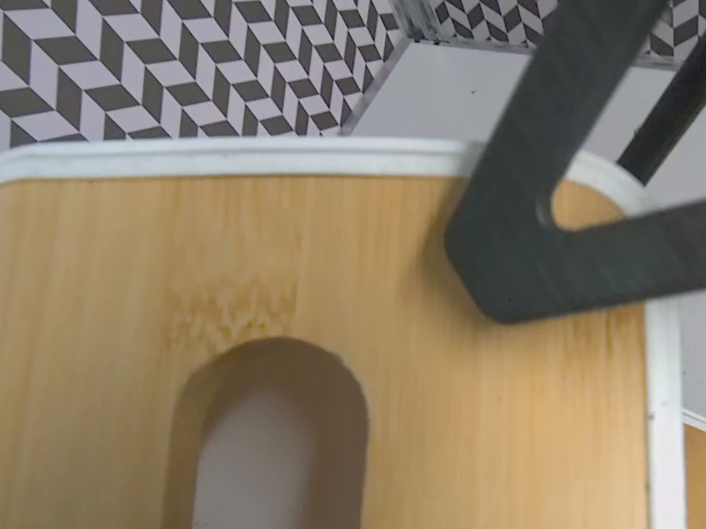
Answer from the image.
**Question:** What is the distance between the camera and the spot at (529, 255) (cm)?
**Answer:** Around 7.3 cm.

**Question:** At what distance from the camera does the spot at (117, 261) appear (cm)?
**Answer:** Around 11.1 cm.

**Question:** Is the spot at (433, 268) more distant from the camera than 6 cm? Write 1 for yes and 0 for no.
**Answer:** 1

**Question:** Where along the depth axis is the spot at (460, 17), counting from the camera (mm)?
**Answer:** Depth: 703 mm.

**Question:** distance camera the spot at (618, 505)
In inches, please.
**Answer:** 3.1 in, roughly.

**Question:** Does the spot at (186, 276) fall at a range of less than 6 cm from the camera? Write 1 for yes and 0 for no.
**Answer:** 0

